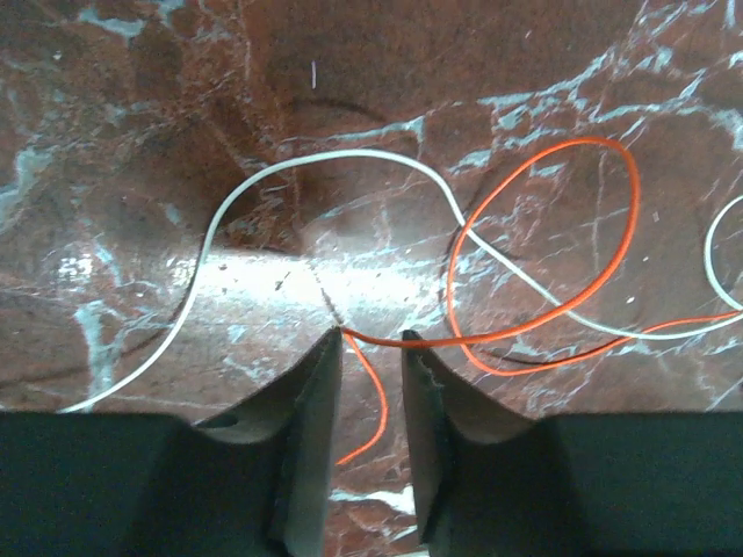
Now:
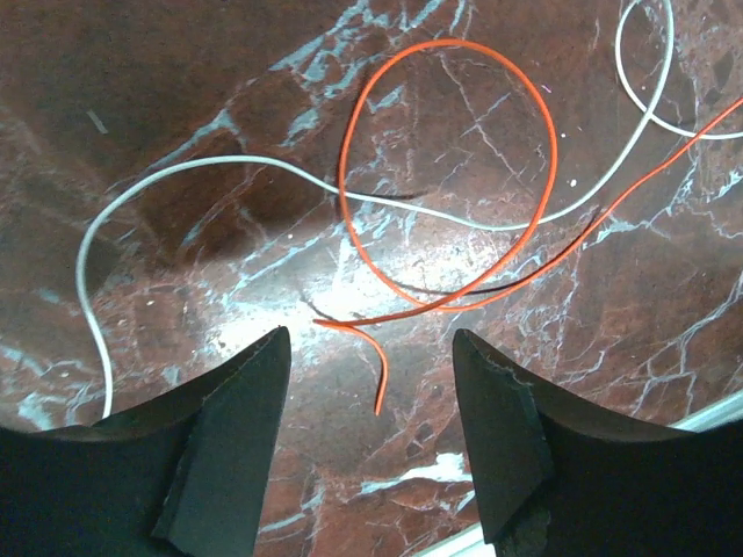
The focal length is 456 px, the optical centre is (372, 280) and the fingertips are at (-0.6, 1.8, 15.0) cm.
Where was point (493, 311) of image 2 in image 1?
[518, 380]
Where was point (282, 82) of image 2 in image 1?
[480, 117]
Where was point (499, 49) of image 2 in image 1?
[643, 170]
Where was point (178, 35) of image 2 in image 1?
[426, 33]
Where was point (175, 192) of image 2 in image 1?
[341, 169]
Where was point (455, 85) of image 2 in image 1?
[599, 183]
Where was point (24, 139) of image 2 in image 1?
[241, 60]
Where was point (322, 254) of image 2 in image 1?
[423, 277]
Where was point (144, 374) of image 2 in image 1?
[212, 323]
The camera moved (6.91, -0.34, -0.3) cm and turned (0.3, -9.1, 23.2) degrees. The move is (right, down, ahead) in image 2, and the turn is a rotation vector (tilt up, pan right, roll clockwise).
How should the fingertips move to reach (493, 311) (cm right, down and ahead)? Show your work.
In image 1: (518, 380)
Lens distortion: small
Without the rotation = (518, 380) rotated by (-0.3, 9.1, -23.2) degrees = (632, 304)
Parallax in x = 632 - 493 = 139 px
Pixels from centre = 632 - 372 = 260 px
Depth = (focal length × move right - pixels from centre × move ahead) / parallax = (456 × 6.91 - 260 × (-0.3)) / 139 = (3150.96 - (-78)) / 139 = 3228.96 / 139 = 23.2 cm
Right of the camera = (x - centre x) × depth / focal length = (493 - 372) × 23.2 / 456 = 6.2 cm
Down from the camera = (y - centre y) × depth / focal length = (311 - 280) × 23.2 / 456 = 1.6 cm
Offset = (right, down, depth) - fingertips = (6.2, 1.6, 23.2) - (-0.6, 1.8, 15.0) = (6.8, -0.2, 8.2) cm
If I closed now, would that point be between the fingertips? no
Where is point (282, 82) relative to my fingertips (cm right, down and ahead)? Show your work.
In image 1: (480, 117)
Lens distortion: small
Without the rotation = (480, 117) rotated by (-0.3, 9.1, -23.2) degrees = (481, 68)
Parallax in x = 481 - 282 = 199 px
Pixels from centre = 481 - 372 = 109 px
Depth = (focal length × move right - pixels from centre × move ahead) / parallax = (456 × 6.91 - 109 × (-0.3)) / 199 = (3150.96 - (-32.7)) / 199 = 3183.66 / 199 = 16.0 cm
Right of the camera = (x - centre x) × depth / focal length = (282 - 372) × 16.0 / 456 = -3.2 cm
Down from the camera = (y - centre y) × depth / focal length = (82 - 280) × 16.0 / 456 = -6.9 cm
Offset = (right, down, depth) - fingertips = (-3.2, -6.9, 16.0) - (-0.6, 1.8, 15.0) = (-2.6, -8.7, 1.0) cm
If I closed now, would that point be between the fingertips? no
